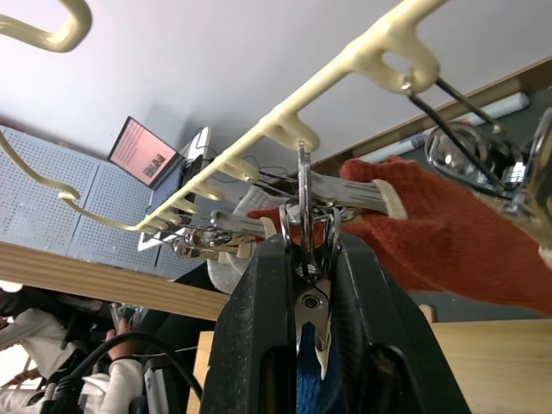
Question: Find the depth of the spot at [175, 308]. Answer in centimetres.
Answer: 53.0 centimetres

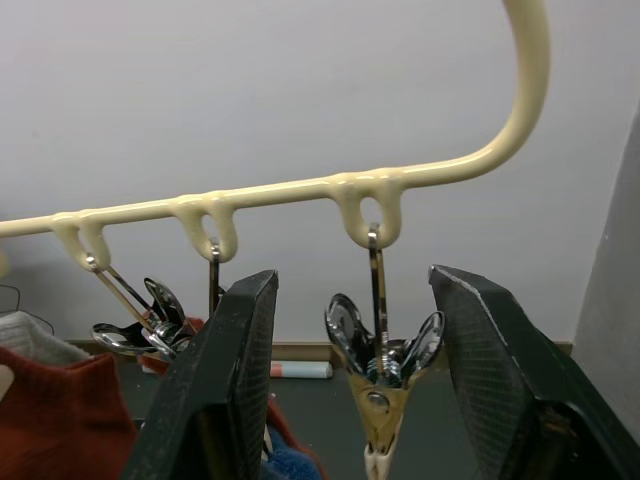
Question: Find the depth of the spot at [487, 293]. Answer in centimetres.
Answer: 7.6 centimetres

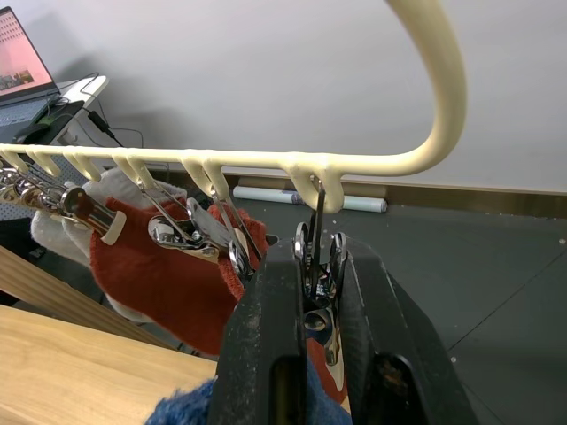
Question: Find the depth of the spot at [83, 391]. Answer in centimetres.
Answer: 29.5 centimetres

